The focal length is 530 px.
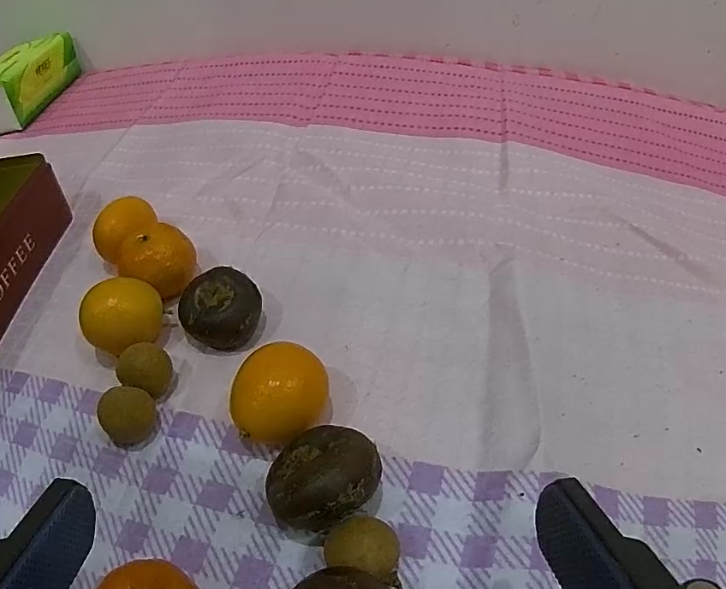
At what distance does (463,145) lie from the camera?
0.341 metres

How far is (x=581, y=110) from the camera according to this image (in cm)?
38.2

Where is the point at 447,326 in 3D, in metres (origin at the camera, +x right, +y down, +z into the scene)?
(0.038, 0.014, 0.235)

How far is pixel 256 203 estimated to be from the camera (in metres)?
0.304

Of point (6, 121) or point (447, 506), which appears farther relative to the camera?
point (6, 121)

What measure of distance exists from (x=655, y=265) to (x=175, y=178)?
299 mm

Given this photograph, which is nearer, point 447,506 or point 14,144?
point 447,506

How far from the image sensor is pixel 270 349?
19.1 cm

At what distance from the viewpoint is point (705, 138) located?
0.363 metres

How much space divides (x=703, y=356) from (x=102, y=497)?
0.277m

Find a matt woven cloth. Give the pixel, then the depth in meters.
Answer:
(533, 297), 0.244 meters

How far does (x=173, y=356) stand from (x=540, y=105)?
1.080 feet

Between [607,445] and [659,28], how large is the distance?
1.271 feet

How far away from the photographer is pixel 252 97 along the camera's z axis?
0.411 m

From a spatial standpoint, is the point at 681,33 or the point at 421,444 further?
the point at 681,33

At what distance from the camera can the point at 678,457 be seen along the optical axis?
0.604 feet

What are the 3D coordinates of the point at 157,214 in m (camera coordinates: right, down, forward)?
(-0.124, -0.050, 0.302)

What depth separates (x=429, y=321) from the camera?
23.7 cm
